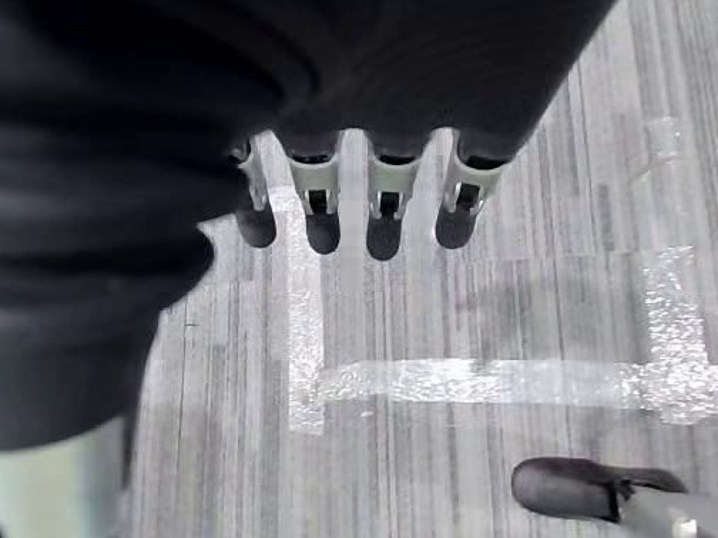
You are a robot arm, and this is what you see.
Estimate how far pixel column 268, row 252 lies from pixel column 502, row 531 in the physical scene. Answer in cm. About 47.0 cm.
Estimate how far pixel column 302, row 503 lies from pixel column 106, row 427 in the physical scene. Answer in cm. About 58.3 cm.
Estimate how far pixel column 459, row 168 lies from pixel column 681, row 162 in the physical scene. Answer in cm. About 52.2 cm.
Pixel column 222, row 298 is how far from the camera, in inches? Pixel column 222, row 298 sits about 26.3 in away.
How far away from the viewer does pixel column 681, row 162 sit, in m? Around 0.542 m.
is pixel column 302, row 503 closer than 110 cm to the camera Yes
